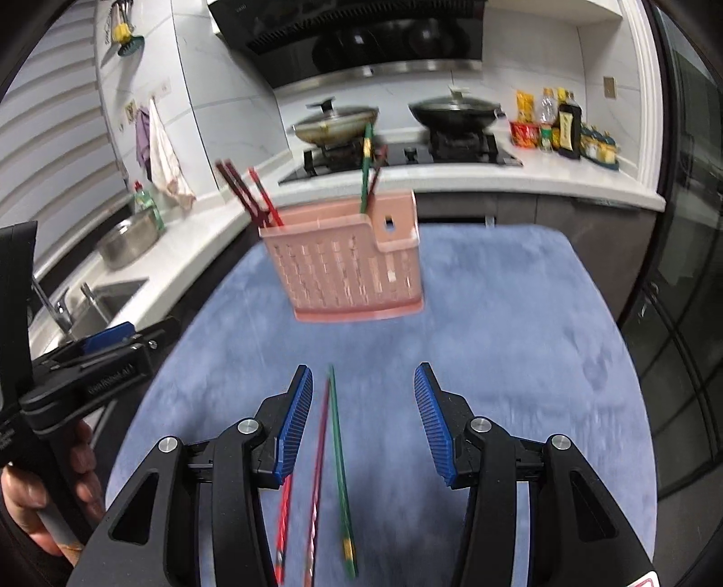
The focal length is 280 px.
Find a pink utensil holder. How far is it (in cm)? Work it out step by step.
Position in the image: (345, 266)
Endpoints: (276, 269), (418, 251)
Size in pixels = √((418 - 276)² + (269 - 251)²) = 143 px
Physical size ≈ 17.9 cm
Depth = focal length · physical size / size in pixels = 280 · 17.9 / 143 = 35.0 cm
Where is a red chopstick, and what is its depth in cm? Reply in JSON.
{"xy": [274, 211], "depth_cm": 35.0}
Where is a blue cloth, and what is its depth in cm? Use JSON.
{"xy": [515, 331], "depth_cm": 31.6}
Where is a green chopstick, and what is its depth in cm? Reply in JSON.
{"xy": [347, 537], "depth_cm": 18.2}
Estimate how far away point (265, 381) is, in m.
0.332
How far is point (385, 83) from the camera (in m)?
0.916
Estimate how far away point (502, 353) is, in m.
0.298
